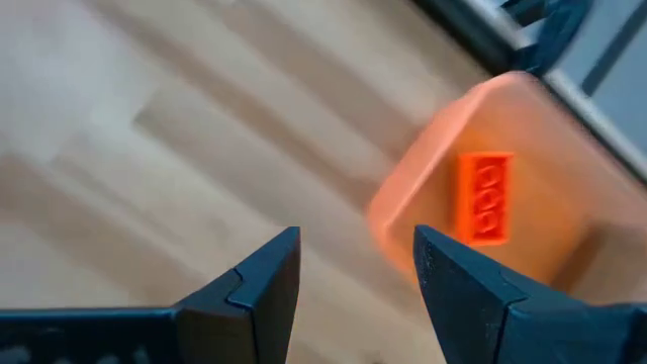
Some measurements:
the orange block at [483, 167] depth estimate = 0.231 metres
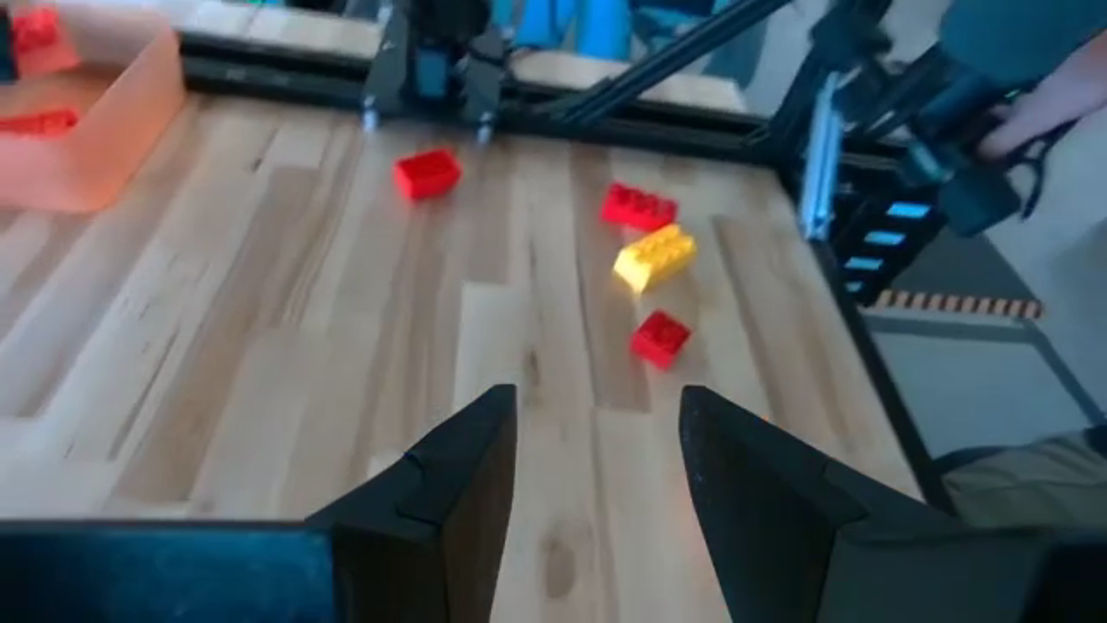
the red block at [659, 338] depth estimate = 0.397 metres
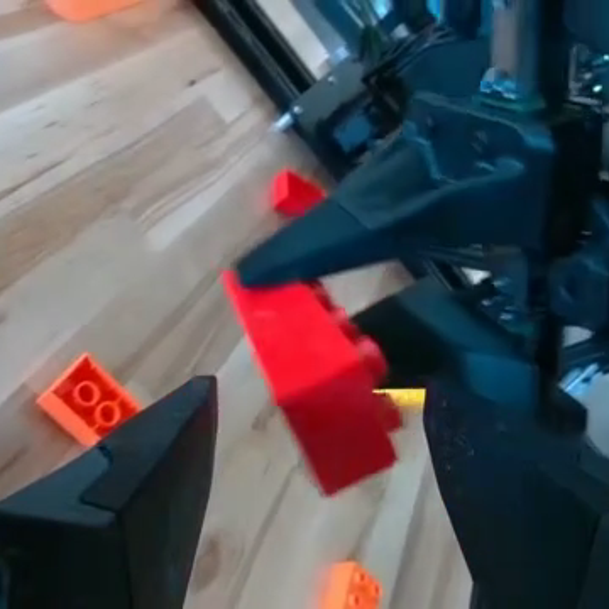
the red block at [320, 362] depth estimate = 0.113 metres
